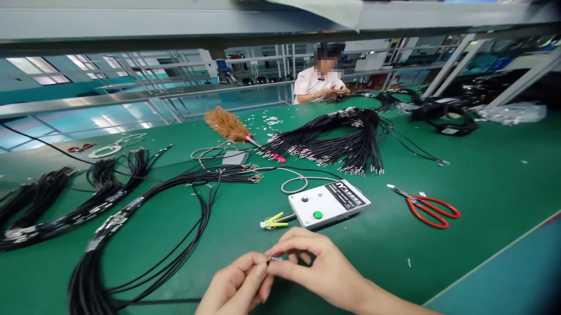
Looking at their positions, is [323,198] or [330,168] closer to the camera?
[323,198]

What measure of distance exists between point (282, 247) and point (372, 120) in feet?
2.159

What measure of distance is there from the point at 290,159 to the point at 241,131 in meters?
0.316

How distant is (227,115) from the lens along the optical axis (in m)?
0.752

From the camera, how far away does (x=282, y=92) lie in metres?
3.159

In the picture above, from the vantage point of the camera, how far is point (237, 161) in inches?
19.78

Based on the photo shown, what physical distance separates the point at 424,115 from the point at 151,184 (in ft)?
3.982

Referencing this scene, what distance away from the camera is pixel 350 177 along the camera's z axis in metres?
0.428

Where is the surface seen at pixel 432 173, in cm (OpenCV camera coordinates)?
(46.5, 6.8, 43.5)

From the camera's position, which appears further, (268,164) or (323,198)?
(268,164)

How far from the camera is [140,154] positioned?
0.618 metres

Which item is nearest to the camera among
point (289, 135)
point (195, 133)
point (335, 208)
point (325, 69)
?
point (335, 208)

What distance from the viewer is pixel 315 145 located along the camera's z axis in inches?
22.09

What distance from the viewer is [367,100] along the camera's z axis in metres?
1.107

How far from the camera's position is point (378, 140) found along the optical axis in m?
0.508

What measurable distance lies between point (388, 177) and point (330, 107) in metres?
0.863

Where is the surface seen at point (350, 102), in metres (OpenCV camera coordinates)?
(0.532, -0.604, 1.125)

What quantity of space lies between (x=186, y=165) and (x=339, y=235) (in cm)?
58.5

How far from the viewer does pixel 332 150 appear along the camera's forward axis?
528 millimetres

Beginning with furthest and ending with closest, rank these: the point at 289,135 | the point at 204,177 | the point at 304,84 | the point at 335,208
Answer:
the point at 304,84 → the point at 289,135 → the point at 204,177 → the point at 335,208

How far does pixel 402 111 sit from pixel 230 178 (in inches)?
41.77

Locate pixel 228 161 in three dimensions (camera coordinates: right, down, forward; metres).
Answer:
(-0.209, 0.019, 0.506)

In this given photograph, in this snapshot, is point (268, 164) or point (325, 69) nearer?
point (268, 164)
